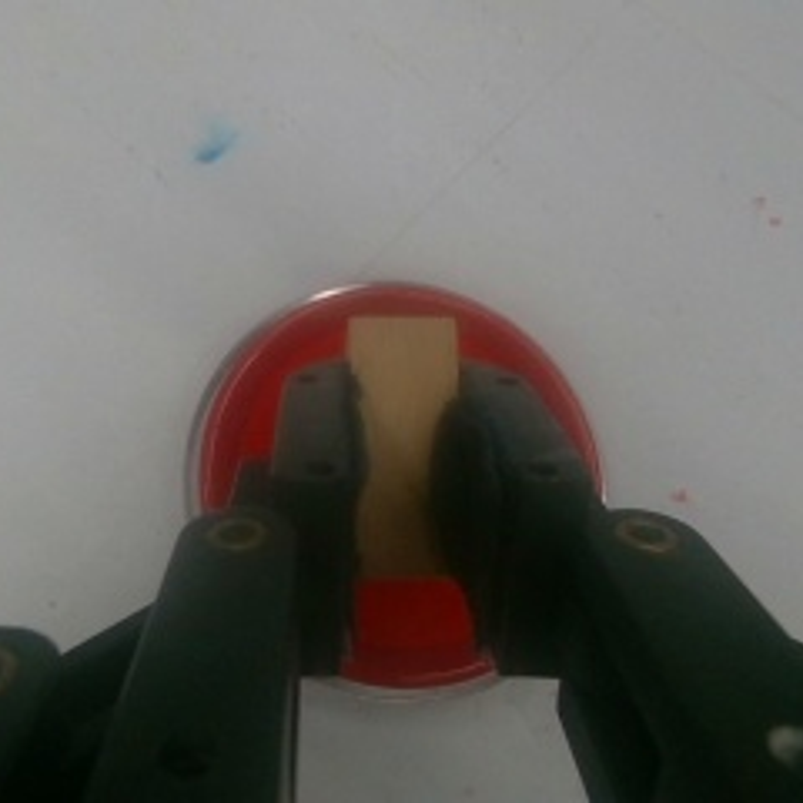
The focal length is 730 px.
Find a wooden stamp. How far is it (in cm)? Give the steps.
Location: (396, 403)
Edge pixels: (403, 319), (403, 580)
Size in the image = 580 - 319 = 261 px
Physical size ~ 3.5 cm
Depth = focal length * physical size / size in the image = 730 * 3.5 / 261 = 9.8 cm
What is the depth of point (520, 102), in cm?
18.3
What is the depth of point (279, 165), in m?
0.169
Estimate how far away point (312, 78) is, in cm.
17.8
